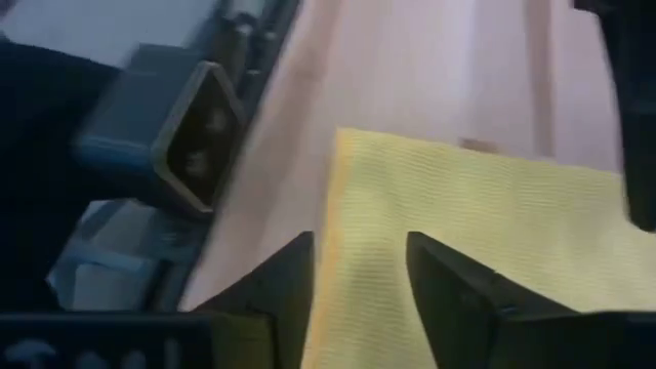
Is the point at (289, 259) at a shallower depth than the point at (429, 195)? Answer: Yep.
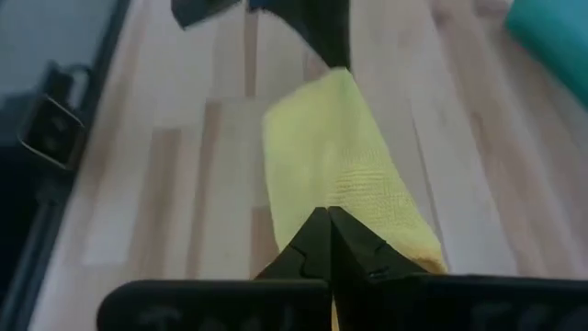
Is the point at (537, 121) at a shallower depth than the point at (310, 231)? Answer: Nope.
